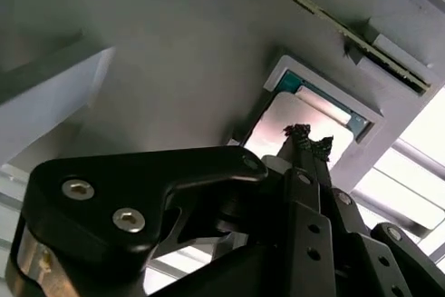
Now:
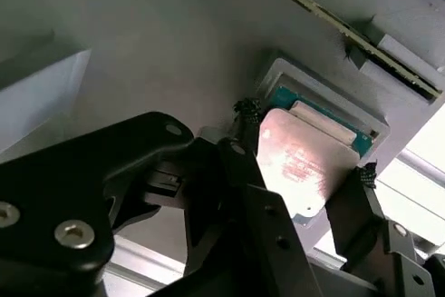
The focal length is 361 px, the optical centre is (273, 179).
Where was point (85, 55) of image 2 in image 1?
[109, 53]
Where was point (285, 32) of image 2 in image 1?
[290, 32]
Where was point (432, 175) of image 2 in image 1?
[424, 163]
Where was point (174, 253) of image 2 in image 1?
hidden
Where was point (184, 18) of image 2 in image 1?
[200, 19]
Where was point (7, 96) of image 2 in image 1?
[49, 88]
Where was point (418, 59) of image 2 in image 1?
[408, 56]
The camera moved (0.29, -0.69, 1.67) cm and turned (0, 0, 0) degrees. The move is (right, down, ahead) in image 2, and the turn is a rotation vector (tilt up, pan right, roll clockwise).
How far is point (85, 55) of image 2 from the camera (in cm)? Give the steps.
Match in image 1: (109, 53)
Lens distortion: small
With the camera's turn undone = (109, 53) rotated by (0, 0, 0) degrees = (109, 53)
Parallax in x = 109 - 85 = 24 px
Pixels from centre = 109 - 273 = -164 px
Depth = (focal length * move right - pixels from centre * move ahead) / parallax = (361 * 0.29 - (-164) * 1.67) / 24 = (104.69 - (-273.88)) / 24 = 378.57 / 24 = 15.8 cm
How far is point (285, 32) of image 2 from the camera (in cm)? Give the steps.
Match in image 1: (290, 32)
Lens distortion: small
With the camera's turn undone = (290, 32) rotated by (0, 0, 0) degrees = (290, 32)
Parallax in x = 290 - 285 = 5 px, too small to triangulate
Estimated depth ≈ 14.4 cm
